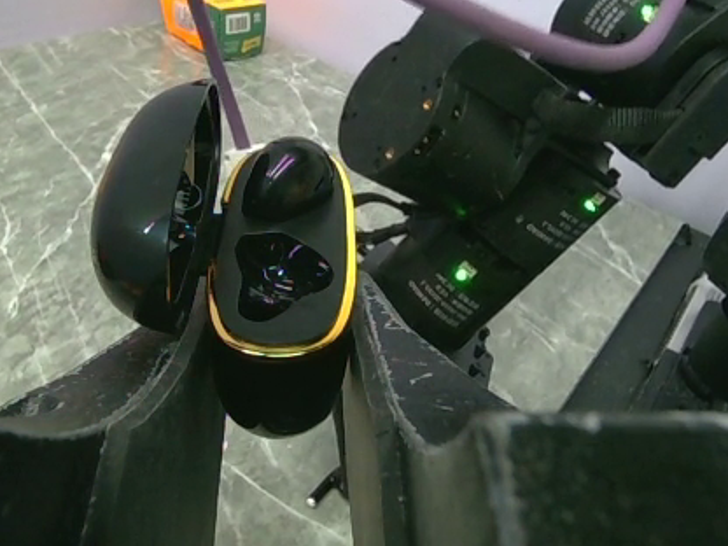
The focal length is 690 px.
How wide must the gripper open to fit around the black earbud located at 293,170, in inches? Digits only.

0.6

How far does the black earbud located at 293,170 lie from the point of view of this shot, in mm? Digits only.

120

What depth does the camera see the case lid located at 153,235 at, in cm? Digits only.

9.2

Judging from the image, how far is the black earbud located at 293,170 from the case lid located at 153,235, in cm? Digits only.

3.4

